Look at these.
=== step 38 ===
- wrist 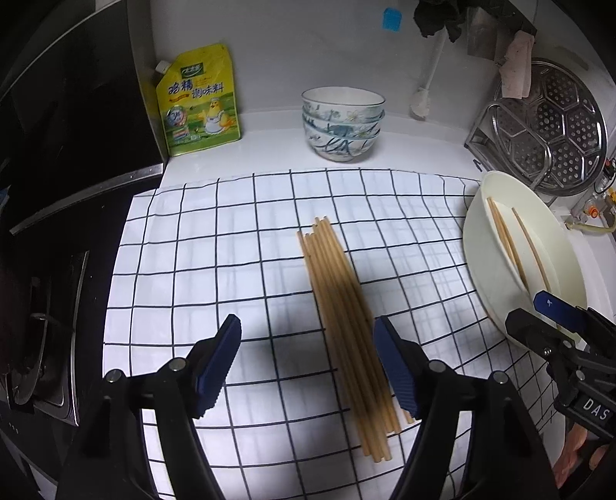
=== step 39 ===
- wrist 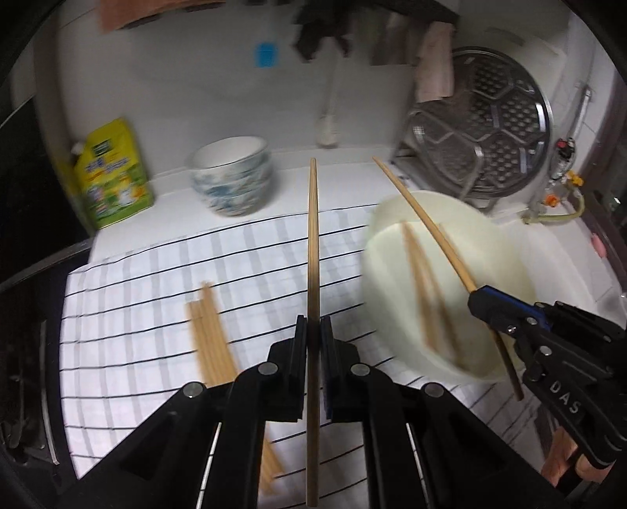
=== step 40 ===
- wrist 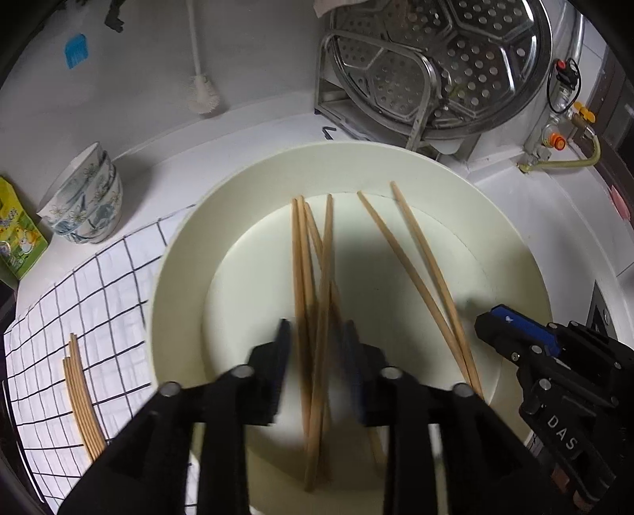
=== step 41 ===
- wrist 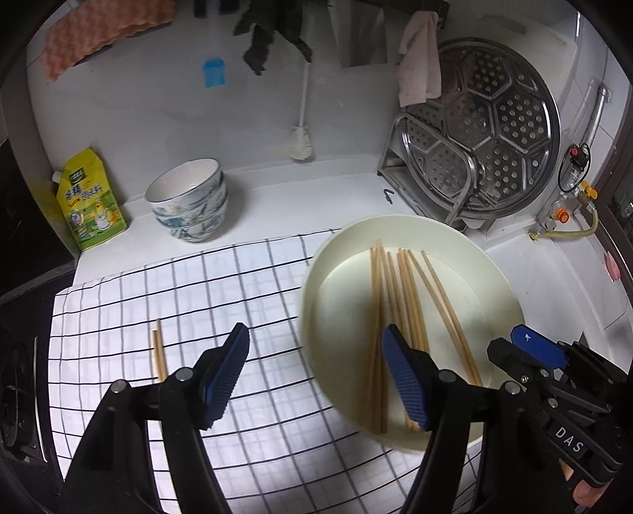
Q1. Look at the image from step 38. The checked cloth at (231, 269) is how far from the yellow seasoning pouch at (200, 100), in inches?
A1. 10.8in

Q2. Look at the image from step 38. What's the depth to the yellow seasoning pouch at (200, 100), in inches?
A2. 10.9in

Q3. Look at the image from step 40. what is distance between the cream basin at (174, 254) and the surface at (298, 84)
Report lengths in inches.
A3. 13.9in

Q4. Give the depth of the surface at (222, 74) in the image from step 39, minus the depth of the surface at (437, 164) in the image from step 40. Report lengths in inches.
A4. 3.1in

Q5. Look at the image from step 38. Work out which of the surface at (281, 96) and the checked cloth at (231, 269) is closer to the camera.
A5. the checked cloth at (231, 269)

